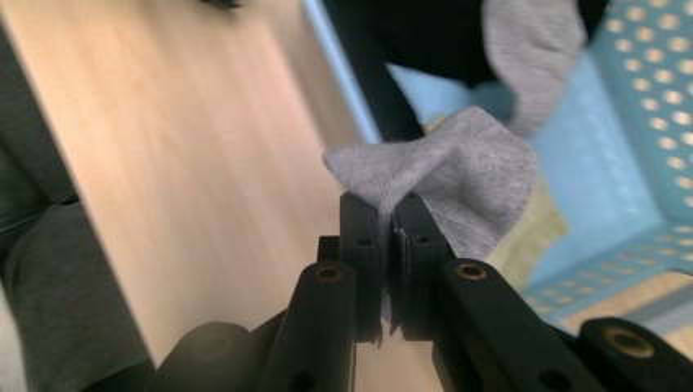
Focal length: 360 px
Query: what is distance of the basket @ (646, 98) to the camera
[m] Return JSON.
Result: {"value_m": 0.250}
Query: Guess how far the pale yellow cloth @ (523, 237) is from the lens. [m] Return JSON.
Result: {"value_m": 0.260}
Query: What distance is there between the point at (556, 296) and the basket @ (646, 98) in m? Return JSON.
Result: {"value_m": 0.154}
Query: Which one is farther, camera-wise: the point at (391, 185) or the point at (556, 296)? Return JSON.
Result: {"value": "point at (556, 296)"}
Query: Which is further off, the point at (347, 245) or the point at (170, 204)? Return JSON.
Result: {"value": "point at (170, 204)"}
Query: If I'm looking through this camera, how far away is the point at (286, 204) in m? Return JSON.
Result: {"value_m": 0.260}
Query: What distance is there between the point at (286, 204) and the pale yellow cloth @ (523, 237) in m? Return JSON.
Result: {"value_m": 0.175}
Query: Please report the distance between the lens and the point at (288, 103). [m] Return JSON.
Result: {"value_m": 0.260}
